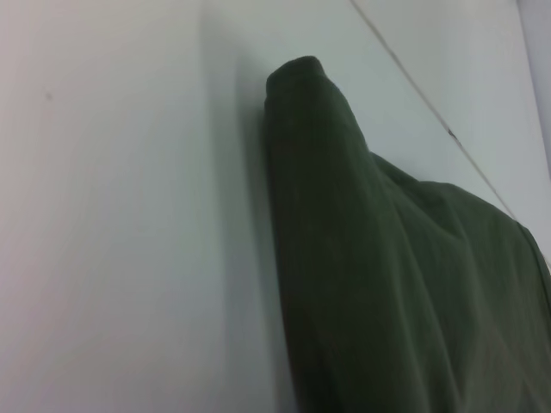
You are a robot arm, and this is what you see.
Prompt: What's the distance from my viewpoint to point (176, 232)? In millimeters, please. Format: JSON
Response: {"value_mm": 152}

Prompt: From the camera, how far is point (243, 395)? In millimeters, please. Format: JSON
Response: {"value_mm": 156}

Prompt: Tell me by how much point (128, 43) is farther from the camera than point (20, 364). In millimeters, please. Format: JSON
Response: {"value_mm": 47}

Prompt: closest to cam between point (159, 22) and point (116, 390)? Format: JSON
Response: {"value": "point (116, 390)"}

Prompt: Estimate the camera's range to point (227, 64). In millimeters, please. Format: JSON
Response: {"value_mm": 193}

